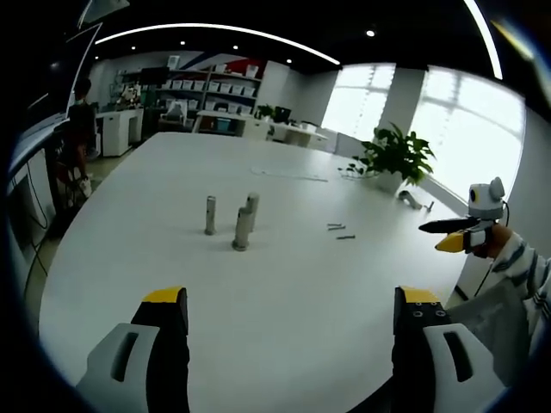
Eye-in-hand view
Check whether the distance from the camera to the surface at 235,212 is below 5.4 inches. No.
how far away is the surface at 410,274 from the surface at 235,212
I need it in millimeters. About 390 millimeters.
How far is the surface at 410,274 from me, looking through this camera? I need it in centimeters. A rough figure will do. About 31 centimeters.
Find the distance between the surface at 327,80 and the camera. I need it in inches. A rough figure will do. About 154 inches.
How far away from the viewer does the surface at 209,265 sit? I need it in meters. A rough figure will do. About 0.22 meters.
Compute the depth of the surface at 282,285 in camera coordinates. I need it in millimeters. About 229 millimeters.
